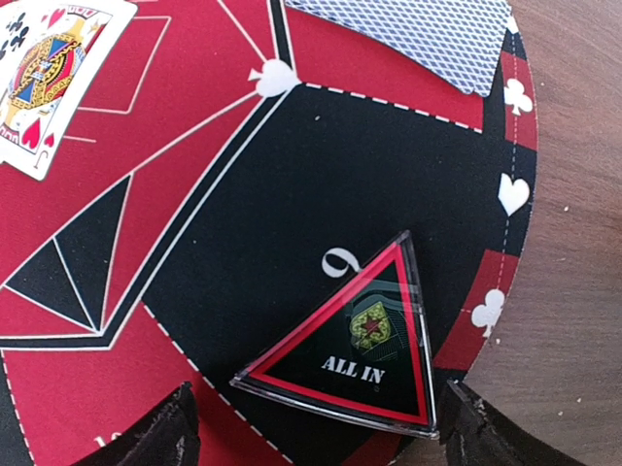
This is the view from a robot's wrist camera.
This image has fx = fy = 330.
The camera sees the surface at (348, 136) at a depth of 4.1 in.
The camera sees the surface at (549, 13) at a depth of 4.5 in.
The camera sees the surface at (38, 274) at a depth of 3.8 in.
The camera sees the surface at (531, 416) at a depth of 3.9 in.
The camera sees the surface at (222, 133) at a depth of 4.1 in.
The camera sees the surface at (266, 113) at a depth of 4.1 in.
